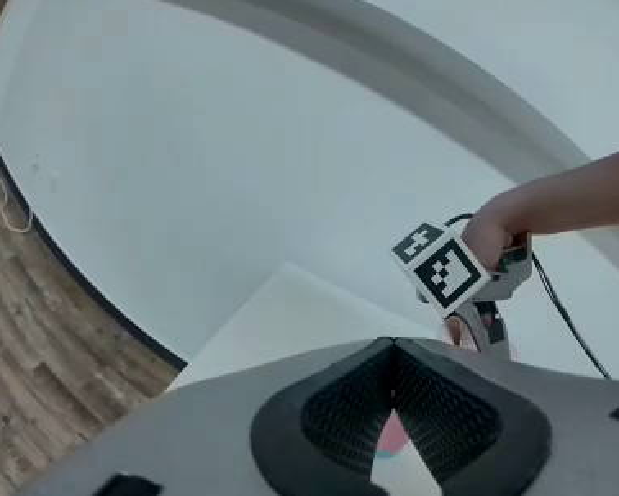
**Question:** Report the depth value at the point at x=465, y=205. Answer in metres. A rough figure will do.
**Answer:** The range from the camera to the point at x=465, y=205 is 0.65 meters.

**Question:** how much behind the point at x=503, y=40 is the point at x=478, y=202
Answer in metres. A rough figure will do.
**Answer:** The range offset of the point at x=478, y=202 beyond the point at x=503, y=40 is 0.26 meters.

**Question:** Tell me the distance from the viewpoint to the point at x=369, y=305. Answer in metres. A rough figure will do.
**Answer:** From where the picture was taken, the point at x=369, y=305 is about 0.74 meters away.

